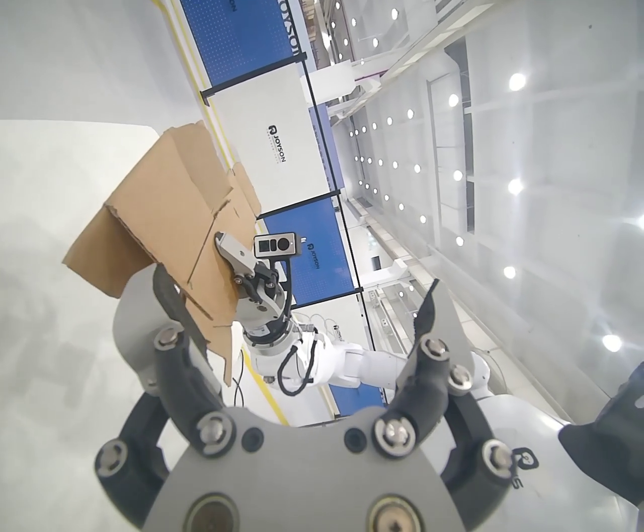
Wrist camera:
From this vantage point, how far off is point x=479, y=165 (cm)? 389.8 centimeters
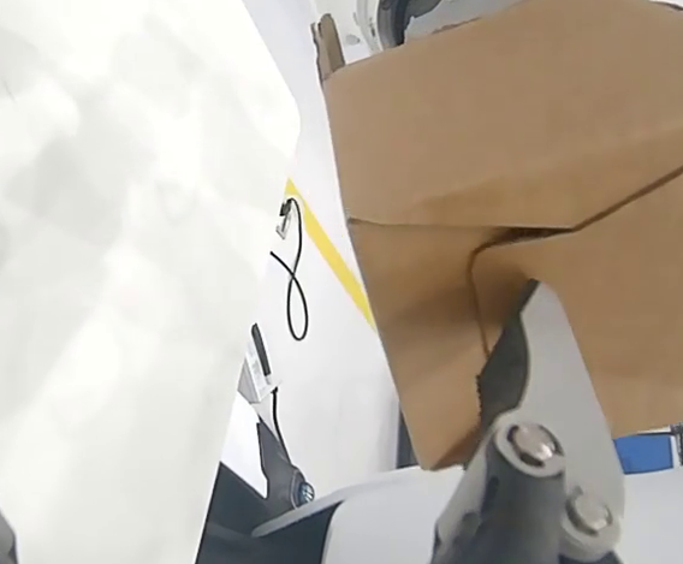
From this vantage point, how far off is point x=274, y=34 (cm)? 209.9 centimeters
